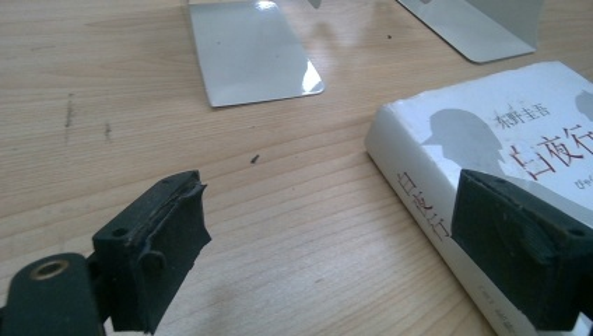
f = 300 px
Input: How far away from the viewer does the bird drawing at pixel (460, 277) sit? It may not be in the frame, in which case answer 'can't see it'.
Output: can't see it
Input: How far is the spot at (179, 72) located from the spot at (258, 287)?
Output: About 6.2 inches
Input: What's the z-distance of the book at pixel (490, 132) from the camera? It may not be in the frame, in which case answer 'can't see it'.
Output: About 6.2 inches
